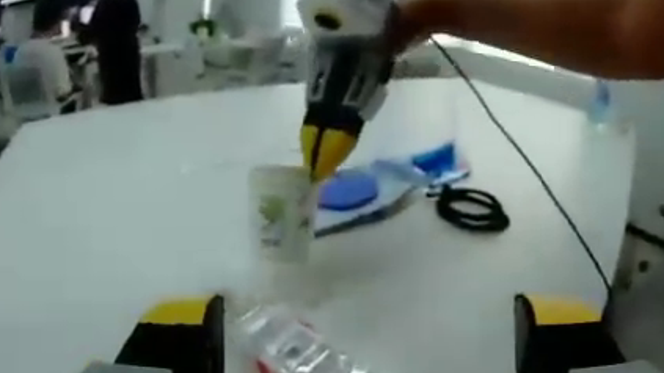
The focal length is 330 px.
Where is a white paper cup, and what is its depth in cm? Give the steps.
Pixel: (281, 190)
Edge pixels: (250, 214), (313, 214)
Apparent span = 313 - 250 = 63 px
True span ~ 5.4 cm
Depth = focal length * true span / apparent span = 330 * 5.4 / 63 = 28.3 cm
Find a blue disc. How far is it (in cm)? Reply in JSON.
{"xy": [347, 190], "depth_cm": 46.5}
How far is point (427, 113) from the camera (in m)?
1.021
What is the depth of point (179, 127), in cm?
68.4
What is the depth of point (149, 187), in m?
0.431
